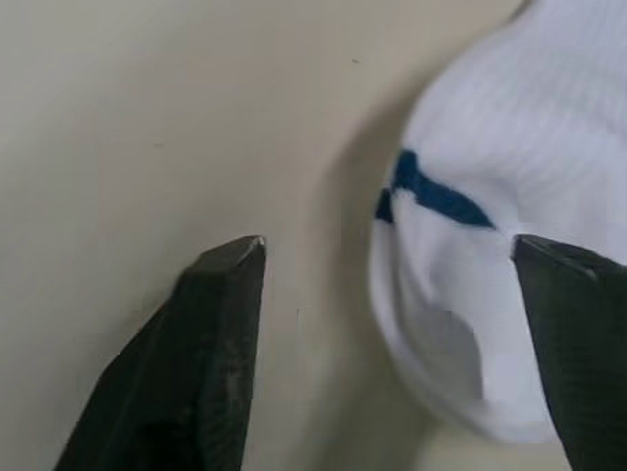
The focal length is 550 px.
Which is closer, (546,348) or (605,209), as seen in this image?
(546,348)

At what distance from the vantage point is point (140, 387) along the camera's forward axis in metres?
0.06

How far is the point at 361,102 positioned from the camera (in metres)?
0.15

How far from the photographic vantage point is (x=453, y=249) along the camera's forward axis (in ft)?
0.35

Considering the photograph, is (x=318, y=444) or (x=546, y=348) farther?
(x=318, y=444)

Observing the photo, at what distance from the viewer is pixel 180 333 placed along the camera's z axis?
69mm

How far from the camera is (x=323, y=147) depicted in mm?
141

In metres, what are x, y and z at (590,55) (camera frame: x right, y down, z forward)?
(0.077, -0.050, 0.144)

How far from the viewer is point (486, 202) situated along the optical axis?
0.373ft

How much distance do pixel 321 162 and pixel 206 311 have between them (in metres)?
0.08

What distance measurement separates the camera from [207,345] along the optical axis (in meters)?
0.07

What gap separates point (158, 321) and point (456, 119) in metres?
0.08

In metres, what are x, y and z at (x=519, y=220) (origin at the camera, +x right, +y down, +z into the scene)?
(0.045, -0.003, 0.118)

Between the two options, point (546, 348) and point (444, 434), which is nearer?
point (546, 348)

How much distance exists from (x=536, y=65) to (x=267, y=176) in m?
0.08

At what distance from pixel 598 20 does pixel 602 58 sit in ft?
0.07

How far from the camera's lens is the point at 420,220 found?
0.358 feet

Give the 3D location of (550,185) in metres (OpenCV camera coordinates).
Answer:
(0.055, -0.012, 0.123)

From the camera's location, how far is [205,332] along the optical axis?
68mm
